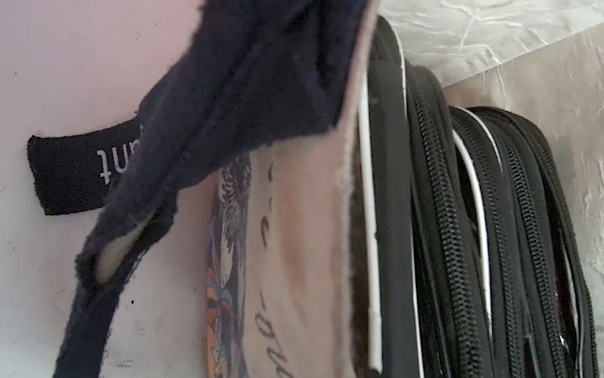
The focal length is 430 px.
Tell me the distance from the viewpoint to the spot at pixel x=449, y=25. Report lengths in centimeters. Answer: About 17.1 centimetres
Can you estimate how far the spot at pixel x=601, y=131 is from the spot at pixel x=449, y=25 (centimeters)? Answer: About 10.0 centimetres
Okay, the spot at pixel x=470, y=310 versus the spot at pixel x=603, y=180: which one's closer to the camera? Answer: The spot at pixel x=470, y=310
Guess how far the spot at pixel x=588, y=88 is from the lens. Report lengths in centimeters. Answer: About 19.6 centimetres
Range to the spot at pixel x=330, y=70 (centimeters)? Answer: About 6.9 centimetres
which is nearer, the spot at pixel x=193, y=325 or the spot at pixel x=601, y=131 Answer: The spot at pixel x=601, y=131
